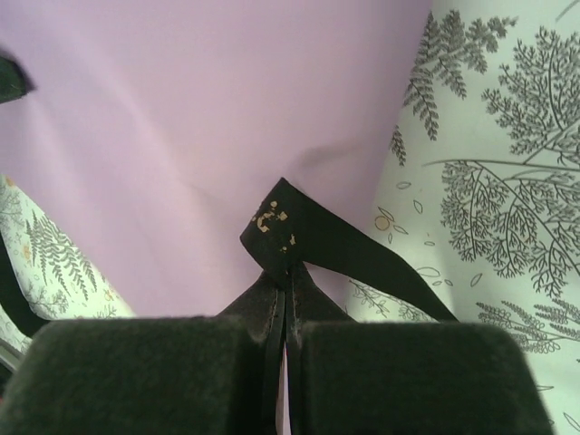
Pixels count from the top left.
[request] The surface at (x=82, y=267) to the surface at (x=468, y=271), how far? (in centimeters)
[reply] 32
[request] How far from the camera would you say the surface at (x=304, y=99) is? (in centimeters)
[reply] 19
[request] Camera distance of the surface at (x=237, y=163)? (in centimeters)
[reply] 21
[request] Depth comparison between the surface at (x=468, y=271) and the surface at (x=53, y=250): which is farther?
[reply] surface at (x=53, y=250)
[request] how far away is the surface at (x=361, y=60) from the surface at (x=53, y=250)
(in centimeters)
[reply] 34
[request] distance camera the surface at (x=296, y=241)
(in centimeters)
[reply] 14
